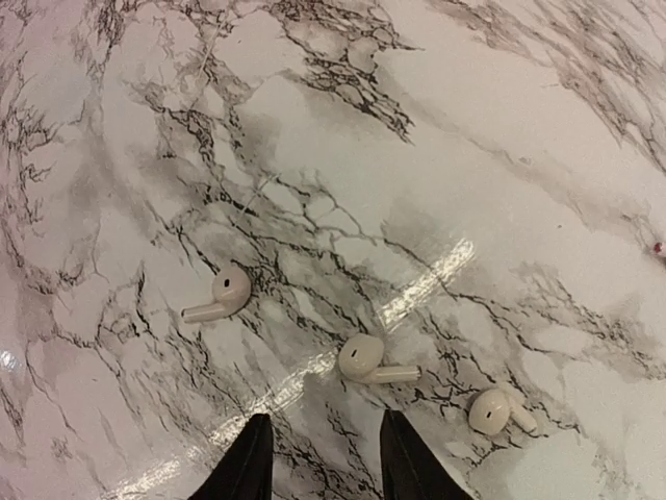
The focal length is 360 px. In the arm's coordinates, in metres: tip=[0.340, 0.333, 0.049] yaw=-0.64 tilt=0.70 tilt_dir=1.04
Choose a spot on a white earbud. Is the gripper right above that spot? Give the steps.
White earbud: at (359, 358)
Where the gripper would land: (336, 405)
Error right in the picture ≈ 0.009 m
Error up in the picture ≈ 0.018 m
Picture right, in the arm's axes = (cos(yaw), sin(yaw)) = (cos(-0.64), sin(-0.64)) = (0.802, -0.597)
Picture up, in the arm's axes = (-sin(yaw), cos(yaw)) = (0.597, 0.802)
Move = error right · picture right + error up · picture up = 0.009 · (0.802, -0.597) + 0.018 · (0.597, 0.802) = (0.018, 0.009) m
New position = tip + move = (0.340, 0.333) + (0.018, 0.009) = (0.358, 0.342) m
Length of the move = √(0.018² + 0.009²) = 0.02012 m
Lined up (within 0.02 m)? 0.02012 ≥ 0.02, so no
